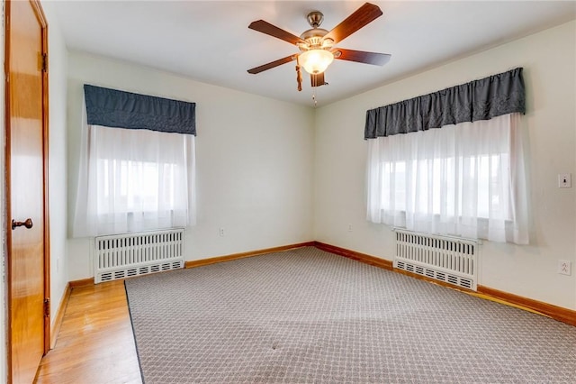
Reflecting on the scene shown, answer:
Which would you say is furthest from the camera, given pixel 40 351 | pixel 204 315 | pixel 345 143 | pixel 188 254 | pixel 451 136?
pixel 345 143

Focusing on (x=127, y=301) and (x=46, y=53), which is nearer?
(x=46, y=53)

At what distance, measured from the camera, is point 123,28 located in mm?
2514

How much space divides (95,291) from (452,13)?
13.6ft

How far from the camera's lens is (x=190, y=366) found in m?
1.78

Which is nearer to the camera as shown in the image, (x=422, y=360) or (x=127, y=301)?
(x=422, y=360)

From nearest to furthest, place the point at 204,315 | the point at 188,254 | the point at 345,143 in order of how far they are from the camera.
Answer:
the point at 204,315 → the point at 188,254 → the point at 345,143

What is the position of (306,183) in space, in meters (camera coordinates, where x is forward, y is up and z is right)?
(5.04, 0.15, 0.32)

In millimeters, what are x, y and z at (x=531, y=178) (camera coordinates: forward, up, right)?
(2604, 127, 2216)

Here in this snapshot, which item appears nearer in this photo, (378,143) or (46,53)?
(46,53)

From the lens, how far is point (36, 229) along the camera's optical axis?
1.64 metres

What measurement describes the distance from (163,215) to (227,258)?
1.15 meters

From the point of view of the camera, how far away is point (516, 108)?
2617 millimetres

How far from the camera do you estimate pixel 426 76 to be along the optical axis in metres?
3.42

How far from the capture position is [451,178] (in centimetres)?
315

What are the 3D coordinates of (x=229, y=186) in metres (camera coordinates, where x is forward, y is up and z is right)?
(4.16, 0.09, -0.84)

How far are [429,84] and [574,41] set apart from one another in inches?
48.7

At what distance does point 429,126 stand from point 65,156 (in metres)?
3.86

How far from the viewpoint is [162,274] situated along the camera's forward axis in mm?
3492

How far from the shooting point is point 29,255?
150cm

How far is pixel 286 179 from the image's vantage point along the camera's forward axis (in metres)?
4.79

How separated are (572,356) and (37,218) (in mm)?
3499

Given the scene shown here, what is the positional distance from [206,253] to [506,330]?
333 cm
